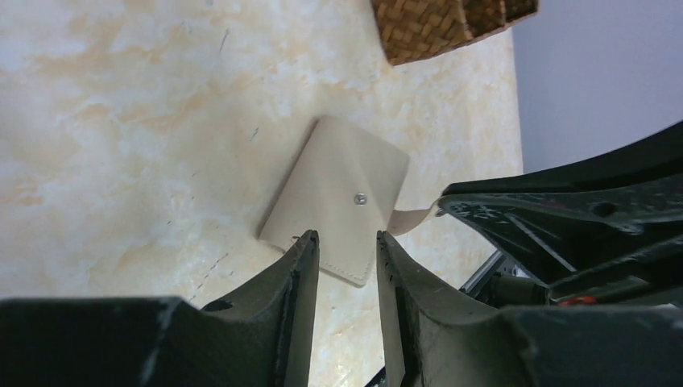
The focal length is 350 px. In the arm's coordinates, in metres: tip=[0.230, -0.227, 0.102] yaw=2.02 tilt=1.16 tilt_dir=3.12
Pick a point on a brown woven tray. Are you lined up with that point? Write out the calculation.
Brown woven tray: at (428, 27)
Where the gripper would land, going straight down: (236, 233)
Offset right in the image ≈ 0.142 m
Offset up in the image ≈ 0.172 m
Image right, in the arm's axes = (cos(yaw), sin(yaw)) = (cos(2.02), sin(2.02)) = (-0.434, 0.901)
Image up, in the arm's axes = (-sin(yaw), cos(yaw)) = (-0.901, -0.434)
Move = offset right × image right + offset up × image up = 0.142 × (-0.434, 0.901) + 0.172 × (-0.901, -0.434) = (-0.217, 0.053) m
New position = tip + move = (0.230, -0.227) + (-0.217, 0.053) = (0.013, -0.174) m
Distance to move = √((-0.217)² + 0.053²) = 0.223 m
Lined up (within 0.02 m)? 0.223 ≥ 0.02, so no
